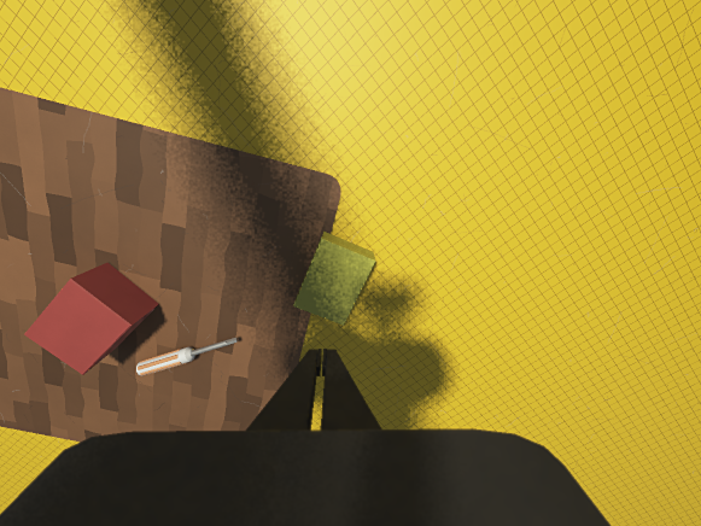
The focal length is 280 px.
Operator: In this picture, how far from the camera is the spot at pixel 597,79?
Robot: I'd say 19.6 centimeters.
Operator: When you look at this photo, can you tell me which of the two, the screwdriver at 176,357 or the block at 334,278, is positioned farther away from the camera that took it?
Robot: My answer is the screwdriver.
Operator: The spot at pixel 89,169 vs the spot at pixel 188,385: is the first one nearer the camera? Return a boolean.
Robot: true
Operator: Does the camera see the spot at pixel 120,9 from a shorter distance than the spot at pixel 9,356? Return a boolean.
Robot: true
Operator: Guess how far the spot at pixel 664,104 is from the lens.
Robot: Its depth is about 20.2 centimeters.
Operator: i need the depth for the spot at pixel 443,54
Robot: Depth: 18.8 centimeters.
